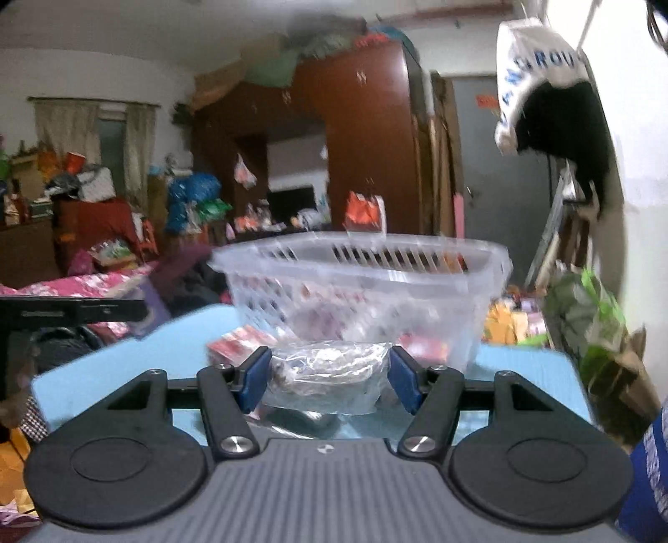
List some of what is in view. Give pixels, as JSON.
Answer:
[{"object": "table", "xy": [528, 373]}, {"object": "cardboard box", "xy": [632, 379]}, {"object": "clear plastic bag", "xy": [325, 376]}]

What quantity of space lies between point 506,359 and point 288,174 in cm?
339.2

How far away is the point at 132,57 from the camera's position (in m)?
2.672

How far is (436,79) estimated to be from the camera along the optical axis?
2.379 m

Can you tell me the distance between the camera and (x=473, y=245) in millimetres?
326

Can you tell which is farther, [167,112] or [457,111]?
[167,112]

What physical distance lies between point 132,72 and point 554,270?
4.760m

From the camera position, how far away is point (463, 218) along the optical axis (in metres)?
2.424

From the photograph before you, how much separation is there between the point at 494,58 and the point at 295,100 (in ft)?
6.378

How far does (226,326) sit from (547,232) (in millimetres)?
1735

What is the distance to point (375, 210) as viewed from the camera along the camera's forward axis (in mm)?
2393

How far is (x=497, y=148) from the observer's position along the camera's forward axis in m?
2.135

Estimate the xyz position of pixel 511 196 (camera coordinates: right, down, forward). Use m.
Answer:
(1.462, -0.671, 2.180)

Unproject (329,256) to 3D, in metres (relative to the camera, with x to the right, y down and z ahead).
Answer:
(-0.004, -0.031, 0.443)

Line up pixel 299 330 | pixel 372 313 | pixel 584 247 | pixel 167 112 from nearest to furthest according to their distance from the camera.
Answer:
pixel 372 313 → pixel 299 330 → pixel 584 247 → pixel 167 112

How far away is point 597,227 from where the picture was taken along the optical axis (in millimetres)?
942

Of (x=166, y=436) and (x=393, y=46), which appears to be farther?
(x=393, y=46)

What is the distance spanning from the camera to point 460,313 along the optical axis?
0.195 metres
